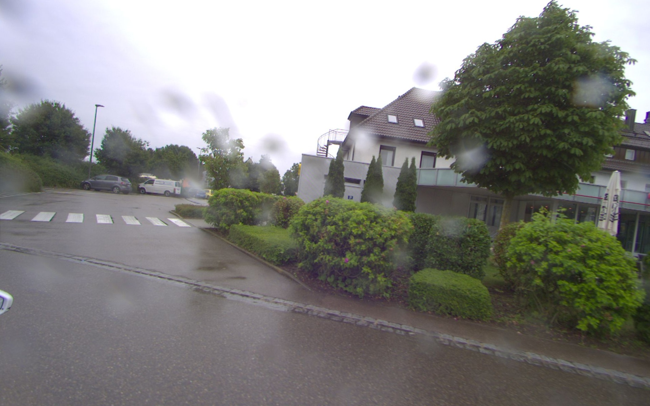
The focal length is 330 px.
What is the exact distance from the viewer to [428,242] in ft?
27.2

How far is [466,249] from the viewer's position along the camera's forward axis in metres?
6.82

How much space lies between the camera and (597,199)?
16547 millimetres

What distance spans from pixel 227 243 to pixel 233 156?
742 cm

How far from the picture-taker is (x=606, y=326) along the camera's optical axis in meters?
5.52

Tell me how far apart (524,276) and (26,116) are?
127 ft

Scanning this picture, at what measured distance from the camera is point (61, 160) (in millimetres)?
31674

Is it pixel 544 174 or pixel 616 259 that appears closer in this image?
pixel 616 259

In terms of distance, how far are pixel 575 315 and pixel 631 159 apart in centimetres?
2978

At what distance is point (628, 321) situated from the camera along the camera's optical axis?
15.9 feet

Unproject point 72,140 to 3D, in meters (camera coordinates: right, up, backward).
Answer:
(-23.09, 6.27, -30.36)

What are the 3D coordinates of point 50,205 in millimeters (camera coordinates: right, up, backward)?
(-11446, 272, -13840)

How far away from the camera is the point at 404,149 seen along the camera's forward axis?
25.2 m

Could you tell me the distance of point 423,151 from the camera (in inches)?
998

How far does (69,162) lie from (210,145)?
21.8m

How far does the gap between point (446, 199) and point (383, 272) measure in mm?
14896

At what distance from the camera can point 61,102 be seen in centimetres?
3184

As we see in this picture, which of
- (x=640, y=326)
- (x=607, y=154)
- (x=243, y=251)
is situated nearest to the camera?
(x=640, y=326)

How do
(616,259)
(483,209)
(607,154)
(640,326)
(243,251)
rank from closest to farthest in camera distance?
(616,259) < (640,326) < (243,251) < (607,154) < (483,209)

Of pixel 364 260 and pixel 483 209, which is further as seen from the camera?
pixel 483 209

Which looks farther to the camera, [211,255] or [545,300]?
[211,255]

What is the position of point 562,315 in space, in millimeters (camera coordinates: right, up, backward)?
(4038, -1698, -5707)

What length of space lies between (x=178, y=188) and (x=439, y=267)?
3950 cm
